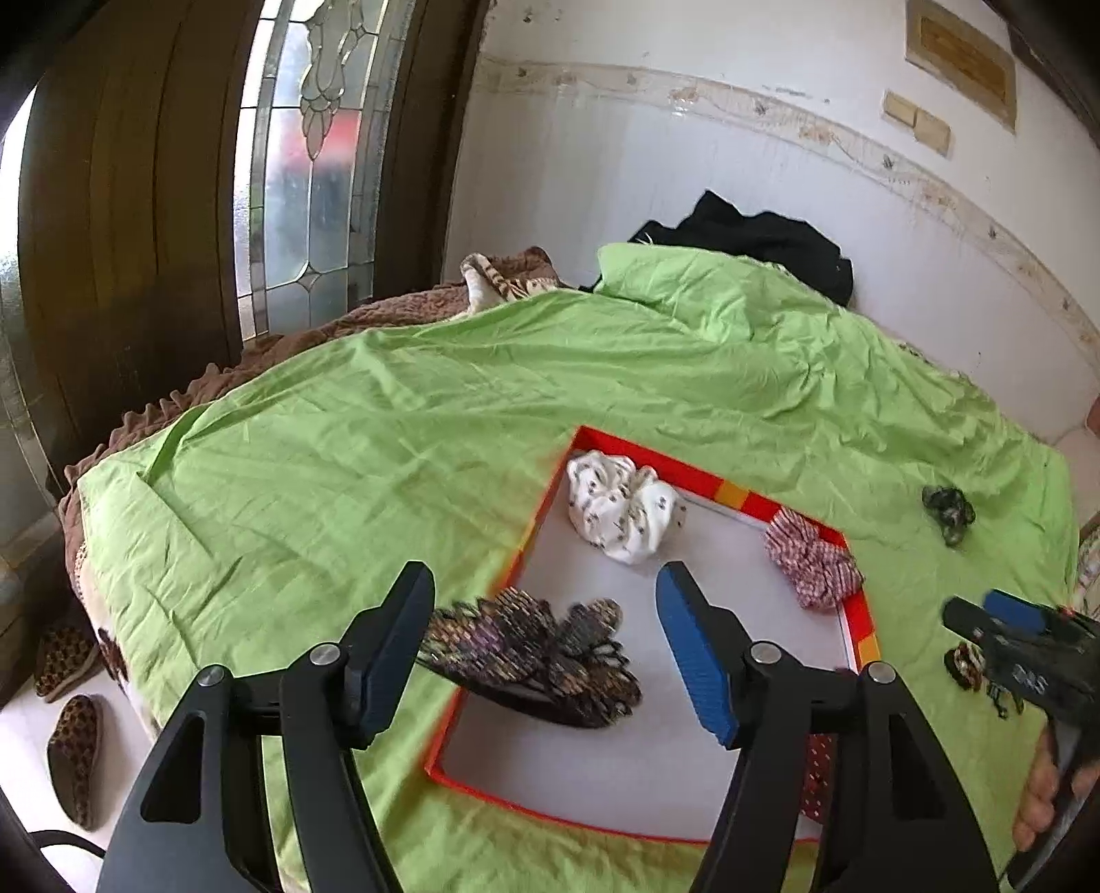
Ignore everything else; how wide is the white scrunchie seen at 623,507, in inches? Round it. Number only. 3
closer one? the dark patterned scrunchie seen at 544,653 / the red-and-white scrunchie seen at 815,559 dark patterned scrunchie
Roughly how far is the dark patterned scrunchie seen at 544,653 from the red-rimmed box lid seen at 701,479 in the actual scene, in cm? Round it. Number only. 23
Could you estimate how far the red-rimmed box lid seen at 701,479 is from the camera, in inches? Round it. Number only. 13
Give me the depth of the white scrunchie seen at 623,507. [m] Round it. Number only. 0.25
